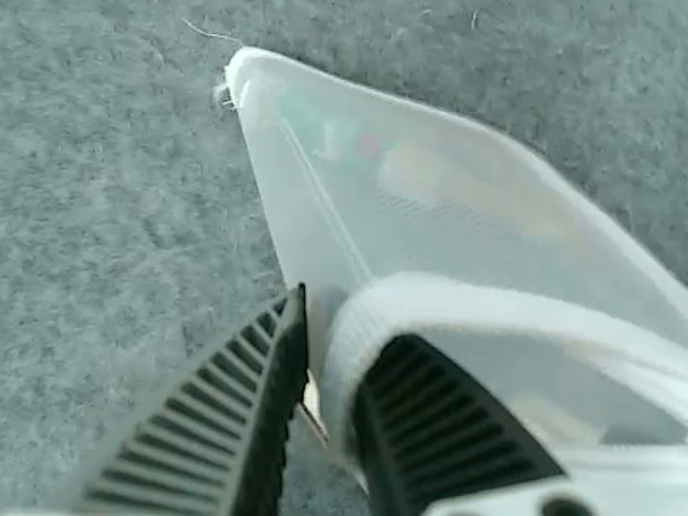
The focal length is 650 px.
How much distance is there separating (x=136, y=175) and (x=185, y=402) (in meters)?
0.227

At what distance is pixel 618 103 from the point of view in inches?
14.26

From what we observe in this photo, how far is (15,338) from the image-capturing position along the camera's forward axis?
0.954 feet

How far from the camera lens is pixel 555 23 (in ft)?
1.182

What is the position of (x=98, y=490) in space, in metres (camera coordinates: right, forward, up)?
(-0.031, 0.084, -0.029)

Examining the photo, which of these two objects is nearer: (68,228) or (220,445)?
(220,445)

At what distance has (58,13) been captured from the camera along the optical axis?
0.303 m

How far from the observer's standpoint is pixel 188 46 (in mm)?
315

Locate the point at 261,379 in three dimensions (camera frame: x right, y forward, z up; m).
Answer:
(-0.013, 0.105, -0.019)

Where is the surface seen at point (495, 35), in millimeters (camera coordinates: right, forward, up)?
(84, 352, 124)

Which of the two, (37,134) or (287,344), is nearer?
(287,344)

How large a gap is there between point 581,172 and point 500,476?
0.967 feet

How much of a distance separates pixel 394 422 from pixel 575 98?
0.308 metres

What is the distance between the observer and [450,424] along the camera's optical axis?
9.5cm

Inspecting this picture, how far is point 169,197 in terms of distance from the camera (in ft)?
1.010

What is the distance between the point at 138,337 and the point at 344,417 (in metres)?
0.207

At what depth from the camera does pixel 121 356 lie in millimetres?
298

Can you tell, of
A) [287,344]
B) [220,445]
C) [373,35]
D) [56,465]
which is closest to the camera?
[220,445]

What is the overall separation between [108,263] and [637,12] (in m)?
0.325

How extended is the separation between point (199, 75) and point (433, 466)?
10.51 inches

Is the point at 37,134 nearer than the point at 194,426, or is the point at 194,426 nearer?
the point at 194,426

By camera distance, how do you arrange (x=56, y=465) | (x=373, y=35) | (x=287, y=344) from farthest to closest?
(x=373, y=35), (x=56, y=465), (x=287, y=344)

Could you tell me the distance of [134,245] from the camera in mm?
303
